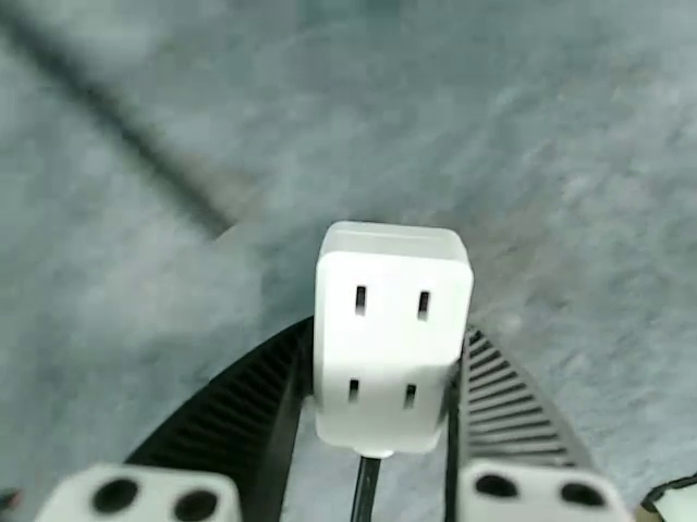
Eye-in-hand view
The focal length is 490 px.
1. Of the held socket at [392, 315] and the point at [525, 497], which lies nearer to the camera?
the point at [525, 497]
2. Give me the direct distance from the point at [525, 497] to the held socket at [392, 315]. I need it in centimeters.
4.1cm
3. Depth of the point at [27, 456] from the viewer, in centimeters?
13.8cm
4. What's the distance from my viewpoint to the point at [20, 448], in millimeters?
136mm
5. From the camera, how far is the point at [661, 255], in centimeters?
12.8cm
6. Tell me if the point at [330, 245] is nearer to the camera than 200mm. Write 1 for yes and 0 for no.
1
